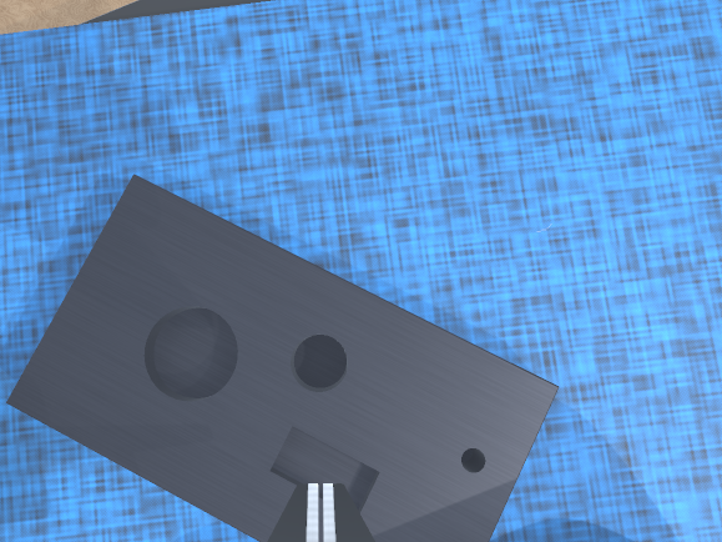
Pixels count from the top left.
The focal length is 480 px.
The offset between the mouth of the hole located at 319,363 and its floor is 1.3 cm.
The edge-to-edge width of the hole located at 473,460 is 0.7 cm.
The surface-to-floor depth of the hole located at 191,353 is 0.8 cm.
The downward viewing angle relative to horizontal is 81°.
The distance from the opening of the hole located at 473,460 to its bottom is 1.3 cm.
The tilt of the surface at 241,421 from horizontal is 0°.
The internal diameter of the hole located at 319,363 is 1.8 cm.
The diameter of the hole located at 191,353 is 3.0 cm.
